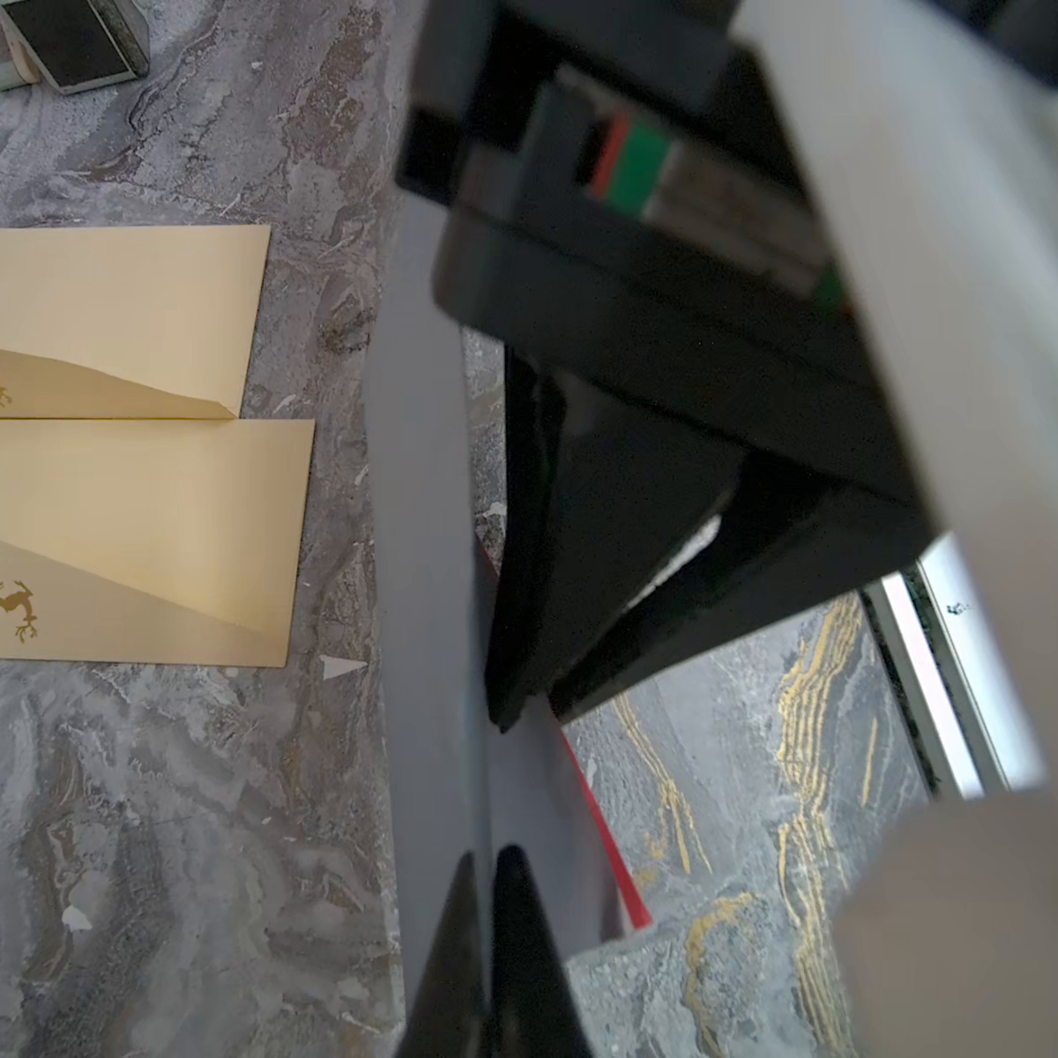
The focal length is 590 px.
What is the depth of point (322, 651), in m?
0.25
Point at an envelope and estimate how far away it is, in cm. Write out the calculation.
Location: (60, 541)
Edges: (52, 659), (59, 421)
Apparent size = √((59 − 52)² + (659 − 421)²) = 238 px
Actual size ≈ 10.9 cm
Depth = focal length × actual size ÷ apparent size = 590 × 10.9 ÷ 238 = 27.0 cm
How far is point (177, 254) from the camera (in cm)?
31.4
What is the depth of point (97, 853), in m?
0.23
